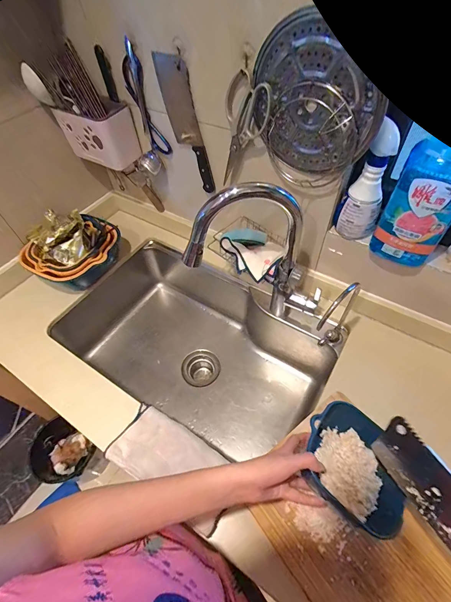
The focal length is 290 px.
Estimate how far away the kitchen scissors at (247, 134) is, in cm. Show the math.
Opposite edges: (243, 68), (224, 185)
Physical size across the view ≈ 23.9 cm
Size in the image = √((243 − 224)² + (185 − 68)²) = 119 px
Depth = focal length × physical size ÷ size in the image = 290 × 23.9 ÷ 119 = 58.2 cm
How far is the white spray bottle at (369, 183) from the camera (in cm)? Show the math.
Opposite edges: (389, 117), (349, 240)
Physical size across the view ≈ 23.9 cm
Size in the image = √((389 − 349)² + (240 − 117)²) = 129 px
Depth = focal length × physical size ÷ size in the image = 290 × 23.9 ÷ 129 = 53.7 cm
